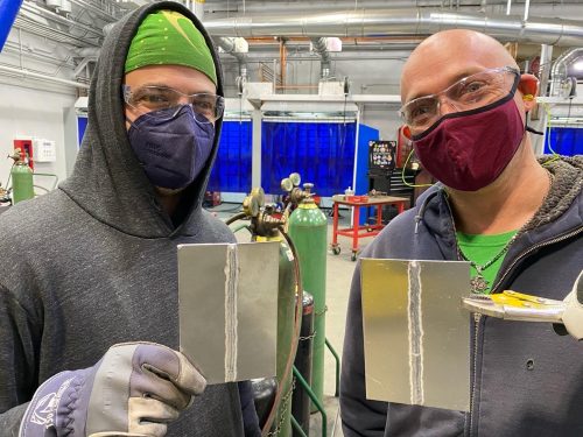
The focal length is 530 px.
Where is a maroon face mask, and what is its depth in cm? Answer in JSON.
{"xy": [471, 145], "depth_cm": 74.4}
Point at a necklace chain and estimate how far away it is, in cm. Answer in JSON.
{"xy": [479, 277], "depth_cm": 73.5}
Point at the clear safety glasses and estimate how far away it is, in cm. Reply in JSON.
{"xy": [461, 97], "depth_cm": 75.4}
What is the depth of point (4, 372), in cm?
62.7
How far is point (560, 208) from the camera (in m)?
0.677
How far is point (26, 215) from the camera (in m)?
0.687
